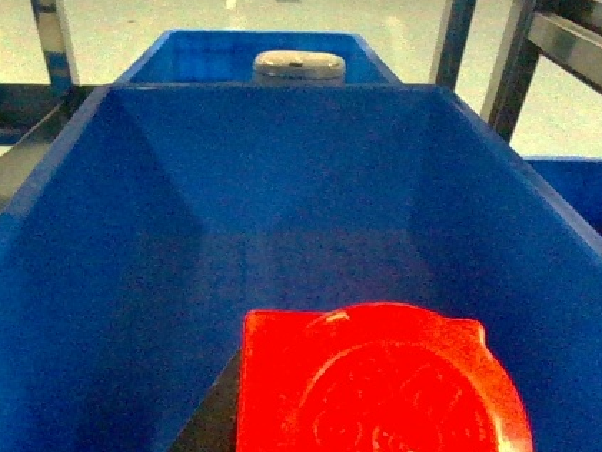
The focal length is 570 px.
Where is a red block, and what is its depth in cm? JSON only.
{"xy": [382, 436], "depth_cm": 6.2}
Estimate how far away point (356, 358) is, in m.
0.068
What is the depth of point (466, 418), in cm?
6.2
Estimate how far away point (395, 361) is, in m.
0.066
